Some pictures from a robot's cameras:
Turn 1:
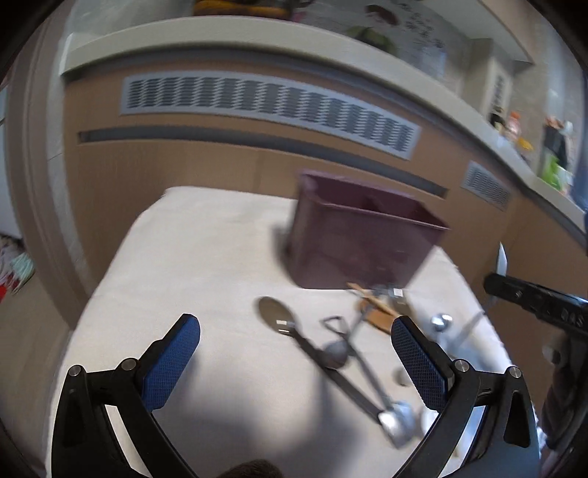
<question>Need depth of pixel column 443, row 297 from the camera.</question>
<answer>About 0.285 m</answer>
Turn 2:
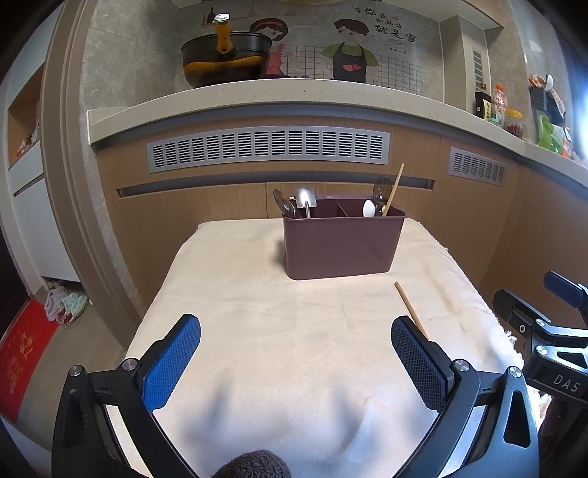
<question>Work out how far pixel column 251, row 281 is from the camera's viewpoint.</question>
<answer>About 0.345 m</answer>
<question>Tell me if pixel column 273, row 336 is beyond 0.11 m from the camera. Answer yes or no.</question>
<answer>Yes</answer>
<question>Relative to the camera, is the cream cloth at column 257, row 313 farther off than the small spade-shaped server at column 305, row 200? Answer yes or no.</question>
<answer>No</answer>
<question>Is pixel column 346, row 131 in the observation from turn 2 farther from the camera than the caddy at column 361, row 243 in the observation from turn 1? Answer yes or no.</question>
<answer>Yes</answer>
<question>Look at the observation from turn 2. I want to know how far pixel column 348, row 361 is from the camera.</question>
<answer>About 0.225 m</answer>
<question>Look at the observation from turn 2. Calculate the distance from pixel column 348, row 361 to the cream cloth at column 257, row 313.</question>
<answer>About 0.134 m</answer>
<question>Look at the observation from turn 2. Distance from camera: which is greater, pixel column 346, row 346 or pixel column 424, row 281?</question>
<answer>Pixel column 424, row 281</answer>
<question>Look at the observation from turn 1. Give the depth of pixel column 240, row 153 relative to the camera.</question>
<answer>About 0.375 m</answer>
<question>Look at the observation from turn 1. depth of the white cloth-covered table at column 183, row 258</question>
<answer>About 0.240 m</answer>
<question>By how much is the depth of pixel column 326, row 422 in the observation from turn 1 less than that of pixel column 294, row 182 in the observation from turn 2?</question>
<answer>0.381 m</answer>
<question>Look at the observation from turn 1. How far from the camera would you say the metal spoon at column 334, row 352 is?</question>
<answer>About 0.187 m</answer>
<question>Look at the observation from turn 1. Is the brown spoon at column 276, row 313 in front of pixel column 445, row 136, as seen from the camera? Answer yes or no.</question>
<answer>Yes</answer>
